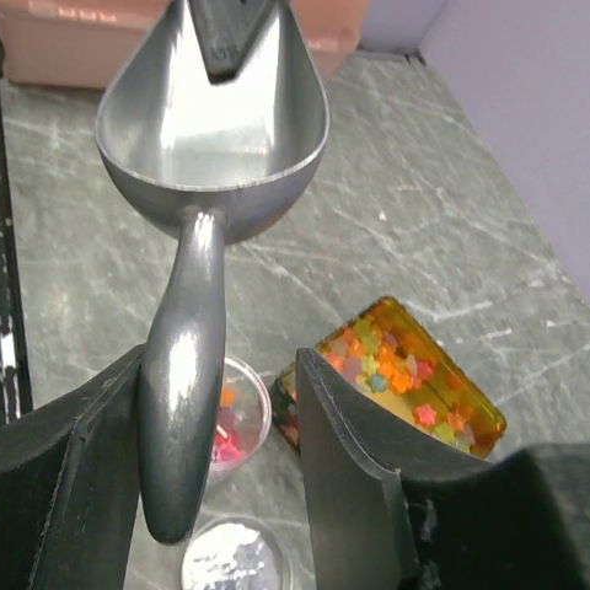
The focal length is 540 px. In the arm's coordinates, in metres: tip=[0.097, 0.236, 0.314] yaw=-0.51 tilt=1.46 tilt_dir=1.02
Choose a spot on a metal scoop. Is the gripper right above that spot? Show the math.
Metal scoop: pixel (210, 146)
Going straight down, the gripper lands at: (223, 359)
Error right in the image ≈ -0.005 m
Error up in the image ≈ 0.095 m
Image right, in the arm's axes = (cos(yaw), sin(yaw)) = (cos(-0.51), sin(-0.51)) = (0.873, -0.488)
Image up, in the arm's axes = (-sin(yaw), cos(yaw)) = (0.488, 0.873)
Move = error right × image right + error up × image up = -0.005 × (0.873, -0.488) + 0.095 × (0.488, 0.873) = (0.042, 0.085) m
Goal = tip + move = (0.097, 0.236) + (0.042, 0.085) = (0.139, 0.321) m
Length of the move = √(0.042² + 0.085²) = 0.095 m
Lined up (within 0.02 m)? 0.095 ≥ 0.02, so no
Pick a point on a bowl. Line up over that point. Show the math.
Bowl: pixel (243, 412)
Going straight down, the gripper lands at: (223, 359)
Error right in the image ≈ 0.096 m
Error up in the image ≈ 0.105 m, ignoring height (the point only appears below the landing spot because of the viewpoint)
Image right, in the arm's axes = (cos(yaw), sin(yaw)) = (cos(-0.51), sin(-0.51)) = (0.873, -0.488)
Image up, in the arm's axes = (-sin(yaw), cos(yaw)) = (0.488, 0.873)
Move = error right × image right + error up × image up = 0.096 × (0.873, -0.488) + 0.105 × (0.488, 0.873) = (0.135, 0.045) m
Goal = tip + move = (0.097, 0.236) + (0.135, 0.045) = (0.232, 0.281) m
Length of the move = √(0.135² + 0.045²) = 0.142 m
Lined up to begin with (within 0.02 m)? 0.142 ≥ 0.02, so no
